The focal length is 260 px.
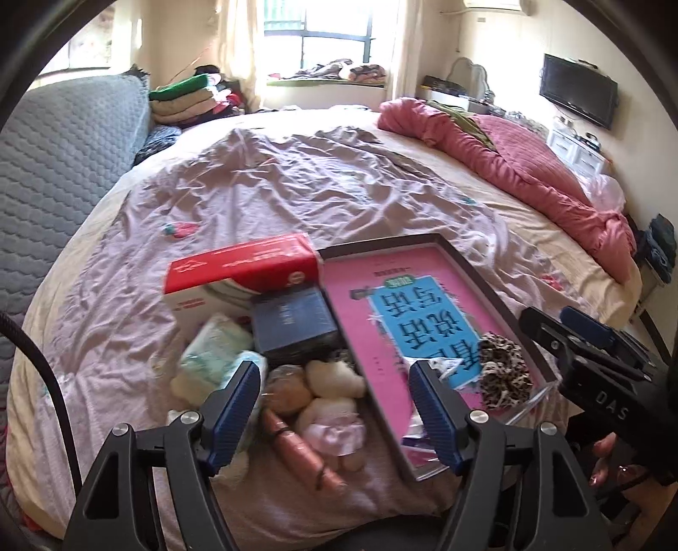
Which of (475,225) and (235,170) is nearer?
(475,225)

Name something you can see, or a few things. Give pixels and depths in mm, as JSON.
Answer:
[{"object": "dark box", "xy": [293, 323], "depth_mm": 241}, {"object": "dark-rimmed tray", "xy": [475, 278], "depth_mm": 349}, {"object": "pink doll", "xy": [335, 431], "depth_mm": 198}, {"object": "scrunchie", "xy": [503, 372], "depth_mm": 234}]

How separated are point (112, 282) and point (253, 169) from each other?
44.0 centimetres

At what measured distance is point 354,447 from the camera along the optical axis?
19.5 cm

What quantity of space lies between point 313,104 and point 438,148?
215.7 centimetres

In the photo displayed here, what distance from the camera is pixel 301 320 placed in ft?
0.794

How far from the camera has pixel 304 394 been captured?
21.7 centimetres

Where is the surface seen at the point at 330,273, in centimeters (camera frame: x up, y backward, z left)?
(3.1, -35.4, 0.8)

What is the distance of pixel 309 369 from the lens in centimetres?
23.0

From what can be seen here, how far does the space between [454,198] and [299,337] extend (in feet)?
1.813

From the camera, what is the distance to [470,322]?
31.7 centimetres

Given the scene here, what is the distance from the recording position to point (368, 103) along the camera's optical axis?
7.946 ft

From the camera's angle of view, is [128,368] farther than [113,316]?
No

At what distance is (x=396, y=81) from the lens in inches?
84.24

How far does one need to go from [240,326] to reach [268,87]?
290.1cm

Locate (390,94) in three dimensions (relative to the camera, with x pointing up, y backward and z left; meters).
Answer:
(2.343, -2.301, -0.631)

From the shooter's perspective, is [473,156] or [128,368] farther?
[473,156]

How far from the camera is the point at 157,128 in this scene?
1020mm
